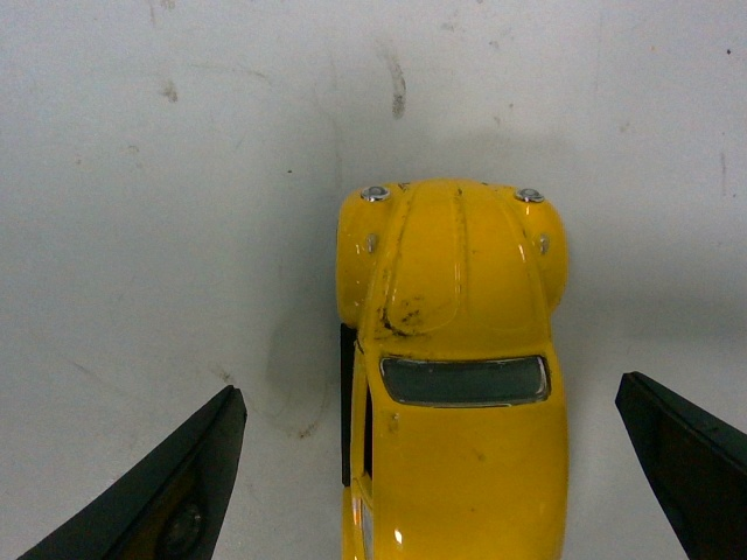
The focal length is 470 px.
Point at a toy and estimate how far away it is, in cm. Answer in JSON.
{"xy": [456, 351], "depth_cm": 8.4}
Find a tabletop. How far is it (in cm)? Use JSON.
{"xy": [176, 176], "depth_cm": 10.7}
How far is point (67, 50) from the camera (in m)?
0.104
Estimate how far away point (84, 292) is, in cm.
10.7
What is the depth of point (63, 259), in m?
0.107
